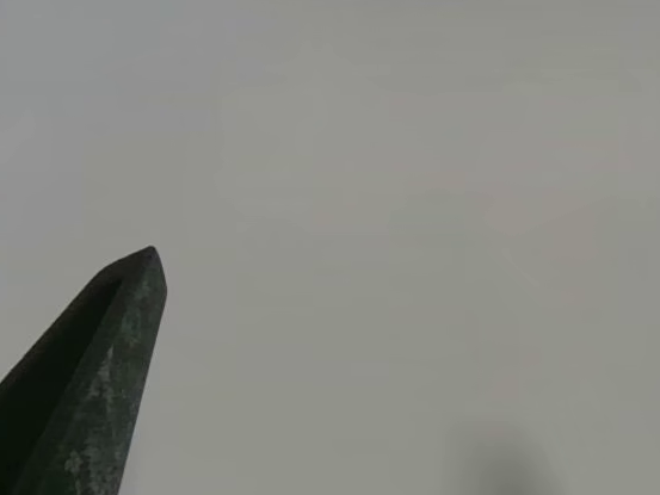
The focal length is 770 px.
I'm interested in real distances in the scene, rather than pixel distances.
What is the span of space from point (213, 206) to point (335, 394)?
0.319ft

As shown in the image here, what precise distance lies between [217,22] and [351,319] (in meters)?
0.206

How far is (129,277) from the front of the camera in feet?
0.372

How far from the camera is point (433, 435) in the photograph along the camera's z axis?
194 millimetres

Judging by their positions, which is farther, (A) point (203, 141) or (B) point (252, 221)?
(A) point (203, 141)

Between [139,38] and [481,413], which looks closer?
[481,413]

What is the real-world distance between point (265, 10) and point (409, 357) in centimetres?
22.5

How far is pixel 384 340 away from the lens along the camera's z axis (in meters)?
0.219

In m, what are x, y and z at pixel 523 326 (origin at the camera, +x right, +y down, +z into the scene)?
(0.055, 0.022, 0.213)

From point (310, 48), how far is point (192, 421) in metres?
0.192

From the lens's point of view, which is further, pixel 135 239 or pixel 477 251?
pixel 135 239

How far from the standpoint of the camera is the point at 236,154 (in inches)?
11.73

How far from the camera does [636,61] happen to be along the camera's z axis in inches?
11.71

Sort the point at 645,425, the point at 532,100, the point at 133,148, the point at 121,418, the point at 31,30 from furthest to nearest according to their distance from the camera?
the point at 31,30 > the point at 133,148 > the point at 532,100 > the point at 645,425 > the point at 121,418

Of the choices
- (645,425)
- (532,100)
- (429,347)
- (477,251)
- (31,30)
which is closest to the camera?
(645,425)

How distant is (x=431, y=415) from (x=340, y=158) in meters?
0.117

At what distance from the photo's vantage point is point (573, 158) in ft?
0.858

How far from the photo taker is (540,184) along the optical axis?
25.5 centimetres

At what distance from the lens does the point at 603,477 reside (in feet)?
0.578

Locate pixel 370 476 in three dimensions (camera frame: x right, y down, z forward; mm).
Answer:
(10, 57, 189)

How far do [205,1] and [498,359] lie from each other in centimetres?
26.5

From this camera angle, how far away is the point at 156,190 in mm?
290

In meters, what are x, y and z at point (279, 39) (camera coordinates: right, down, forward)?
(-0.022, -0.093, 0.355)
